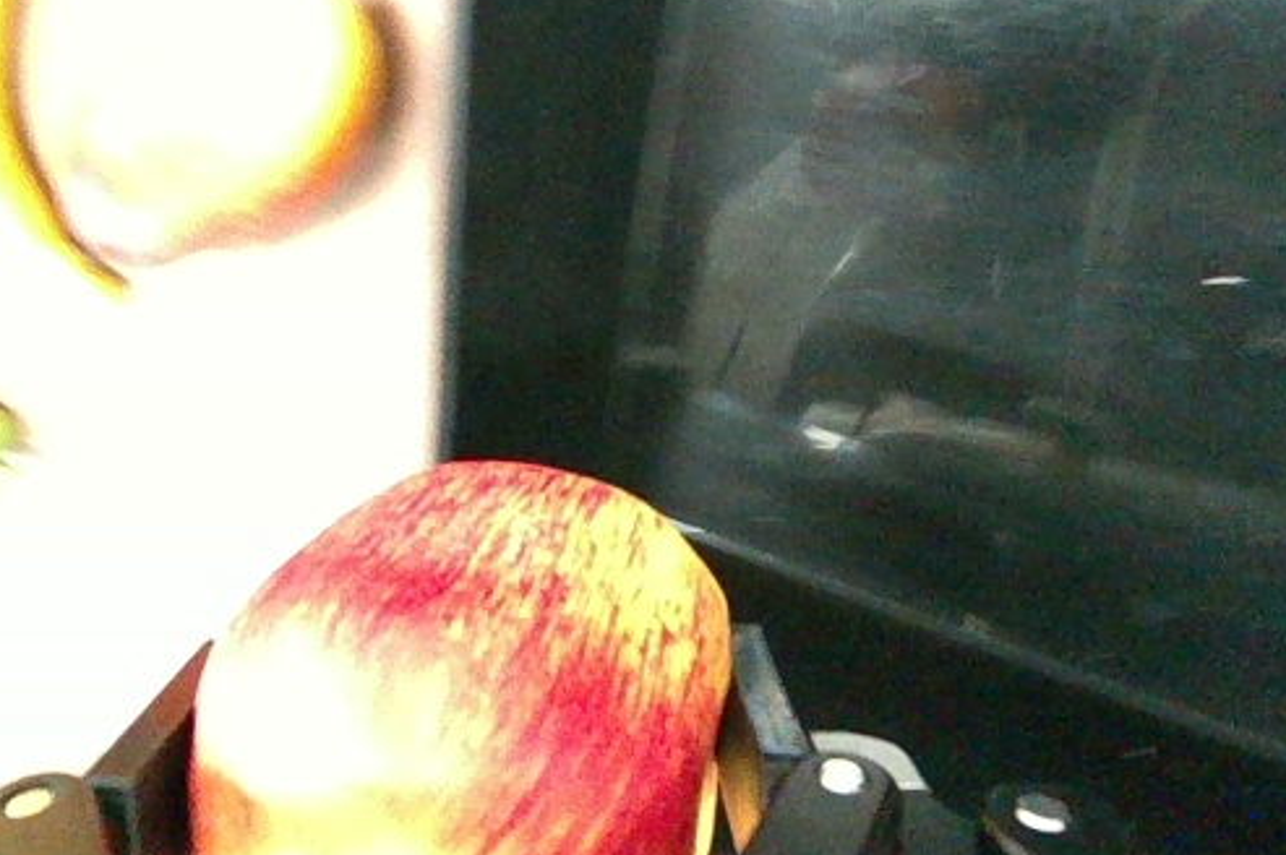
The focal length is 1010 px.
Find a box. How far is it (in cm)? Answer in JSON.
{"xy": [956, 170], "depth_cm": 23.8}
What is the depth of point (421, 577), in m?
0.12
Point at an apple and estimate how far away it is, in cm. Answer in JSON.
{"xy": [486, 668], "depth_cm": 11.3}
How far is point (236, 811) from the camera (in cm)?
11.2
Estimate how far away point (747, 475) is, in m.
0.29
